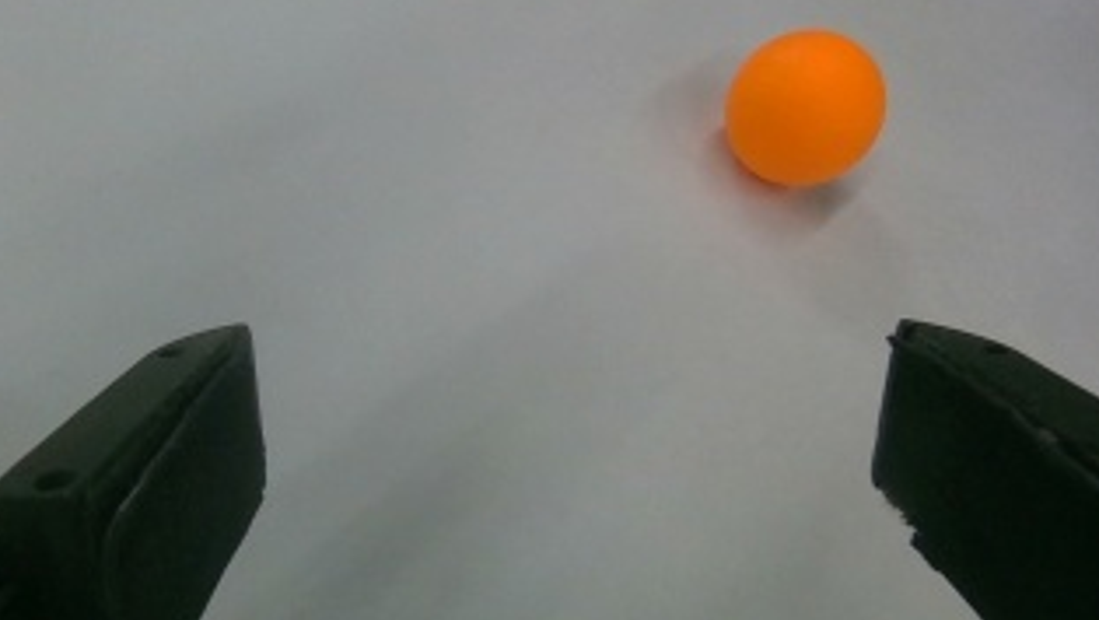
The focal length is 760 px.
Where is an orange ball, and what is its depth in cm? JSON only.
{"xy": [806, 103], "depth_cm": 18.6}
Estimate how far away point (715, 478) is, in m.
0.169
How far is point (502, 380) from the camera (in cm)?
17.2
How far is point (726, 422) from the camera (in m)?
0.176
